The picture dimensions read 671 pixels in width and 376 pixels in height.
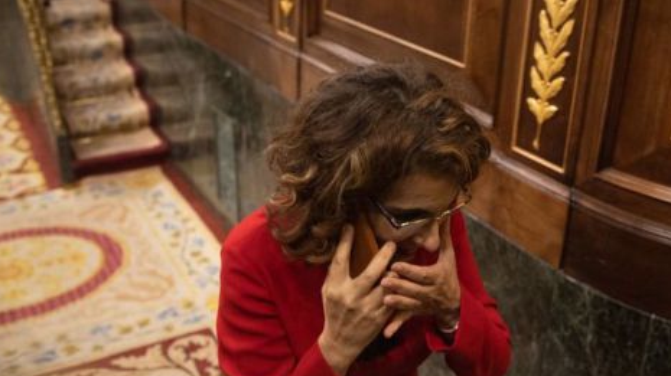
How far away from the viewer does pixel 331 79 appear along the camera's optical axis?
117cm

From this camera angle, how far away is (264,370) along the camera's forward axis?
127 centimetres

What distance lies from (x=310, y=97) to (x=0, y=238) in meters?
3.50

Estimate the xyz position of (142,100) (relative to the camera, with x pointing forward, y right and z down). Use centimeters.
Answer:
(542, -140, -64)

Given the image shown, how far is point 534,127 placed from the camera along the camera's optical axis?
75.8 inches

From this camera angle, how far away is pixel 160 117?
5272 mm

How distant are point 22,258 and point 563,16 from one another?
125 inches

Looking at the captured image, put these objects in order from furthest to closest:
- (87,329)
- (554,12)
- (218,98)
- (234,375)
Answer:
(218,98) → (87,329) → (554,12) → (234,375)

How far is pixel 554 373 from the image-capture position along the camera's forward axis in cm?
200

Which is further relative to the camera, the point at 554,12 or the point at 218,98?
the point at 218,98

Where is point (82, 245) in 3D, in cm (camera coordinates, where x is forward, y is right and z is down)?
(410, -137, 31)

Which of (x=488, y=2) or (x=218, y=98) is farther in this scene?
(x=218, y=98)

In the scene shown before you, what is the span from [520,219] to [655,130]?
1.52 ft

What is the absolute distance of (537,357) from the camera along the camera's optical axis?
2037 mm

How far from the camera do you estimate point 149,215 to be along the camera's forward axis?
177 inches

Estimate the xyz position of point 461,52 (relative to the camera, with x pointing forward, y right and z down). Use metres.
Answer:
(2.17, 0.37, -0.40)

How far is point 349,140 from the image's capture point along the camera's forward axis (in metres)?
1.10

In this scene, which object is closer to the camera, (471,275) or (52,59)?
(471,275)

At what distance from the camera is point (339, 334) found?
1155 millimetres

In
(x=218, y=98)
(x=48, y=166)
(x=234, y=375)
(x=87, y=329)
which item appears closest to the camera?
(x=234, y=375)

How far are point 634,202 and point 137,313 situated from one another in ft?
8.04

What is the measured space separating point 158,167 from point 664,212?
397 centimetres

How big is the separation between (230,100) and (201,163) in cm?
75
